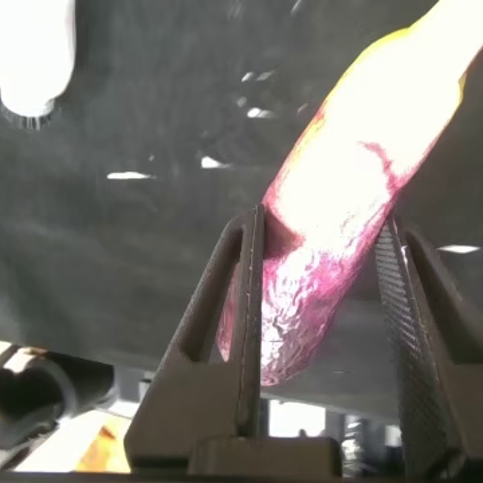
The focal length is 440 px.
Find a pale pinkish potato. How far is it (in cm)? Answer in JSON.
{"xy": [365, 142], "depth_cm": 10.6}
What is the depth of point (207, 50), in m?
0.211
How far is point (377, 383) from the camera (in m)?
0.330
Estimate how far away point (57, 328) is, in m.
0.439
